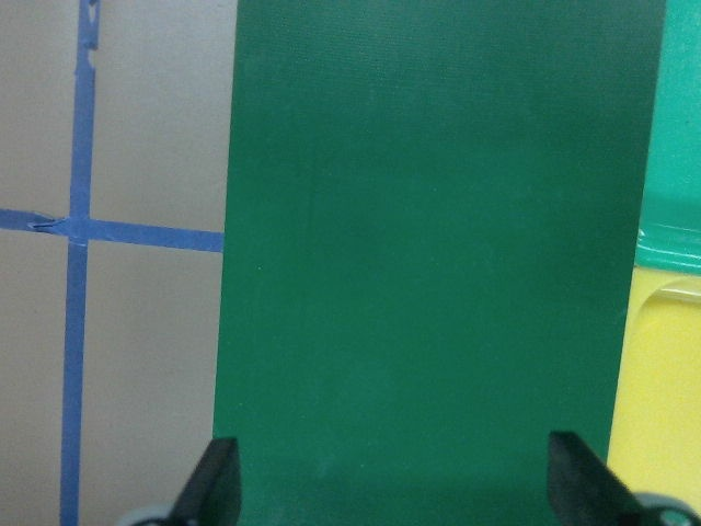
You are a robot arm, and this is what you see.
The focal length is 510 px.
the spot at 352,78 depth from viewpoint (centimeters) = 18
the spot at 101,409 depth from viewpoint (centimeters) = 27
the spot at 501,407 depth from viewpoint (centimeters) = 19
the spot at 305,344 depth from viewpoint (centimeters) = 19
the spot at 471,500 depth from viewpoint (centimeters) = 19
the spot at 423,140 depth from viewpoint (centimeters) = 18
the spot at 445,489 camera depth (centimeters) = 19
